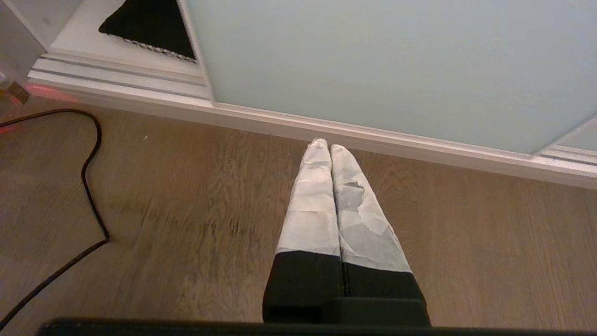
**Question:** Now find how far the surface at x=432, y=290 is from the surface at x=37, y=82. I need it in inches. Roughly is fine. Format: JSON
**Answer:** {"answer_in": 45}

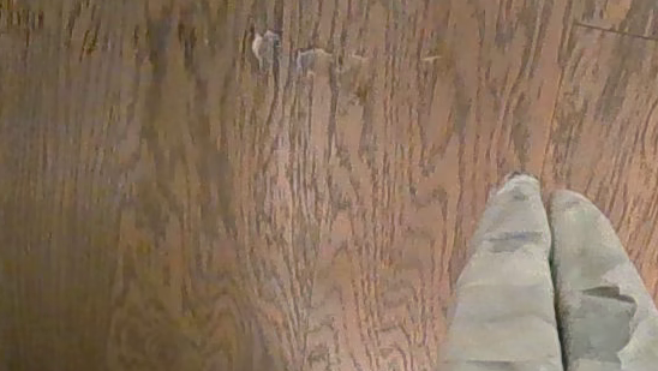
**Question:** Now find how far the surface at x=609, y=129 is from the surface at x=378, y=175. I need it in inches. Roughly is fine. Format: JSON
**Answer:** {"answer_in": 6}

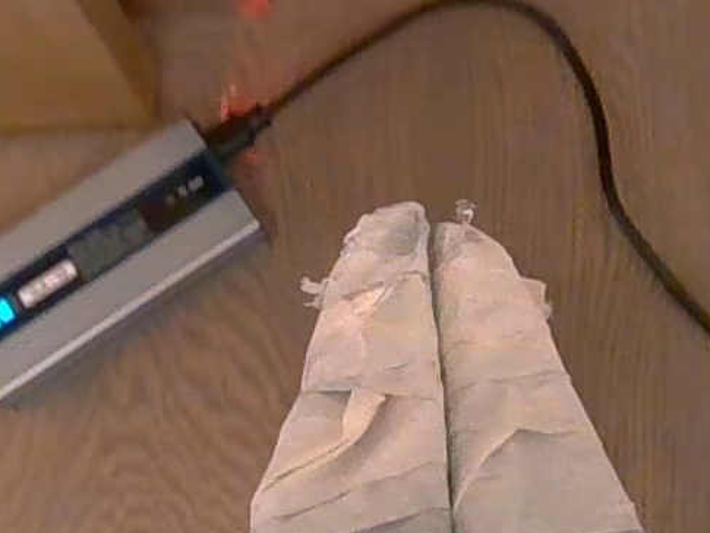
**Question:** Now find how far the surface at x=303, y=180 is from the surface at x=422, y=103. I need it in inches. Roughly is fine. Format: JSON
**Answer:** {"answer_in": 4}

